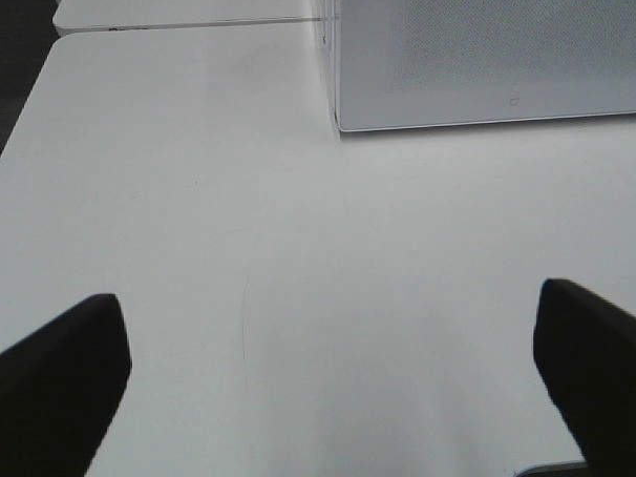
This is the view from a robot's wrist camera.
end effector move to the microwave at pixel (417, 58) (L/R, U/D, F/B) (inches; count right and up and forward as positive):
[3, 2, 12]
